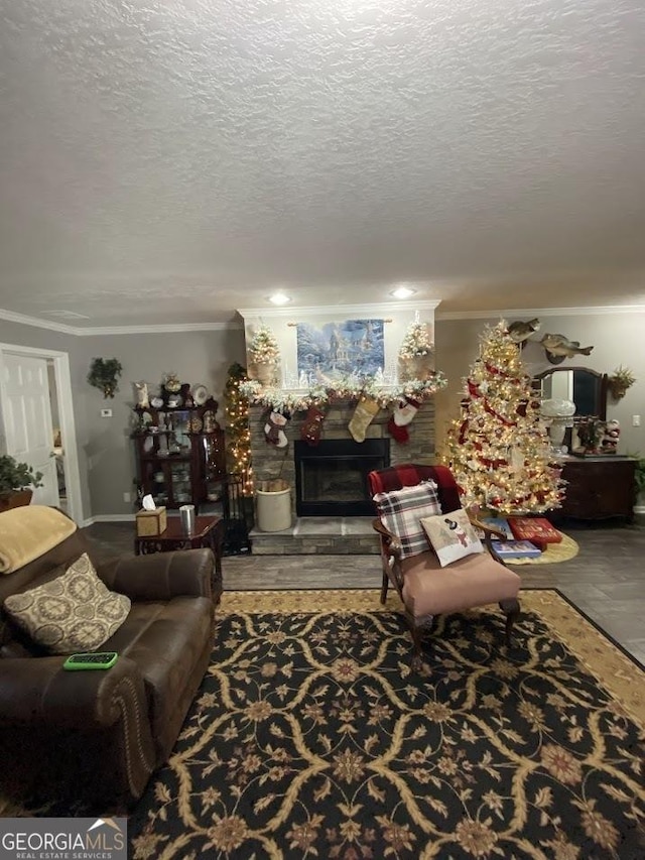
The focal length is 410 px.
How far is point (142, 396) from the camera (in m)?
4.98
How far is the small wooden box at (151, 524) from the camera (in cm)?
305.7
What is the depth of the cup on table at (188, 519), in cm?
315.4
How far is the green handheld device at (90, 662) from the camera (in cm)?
155.2
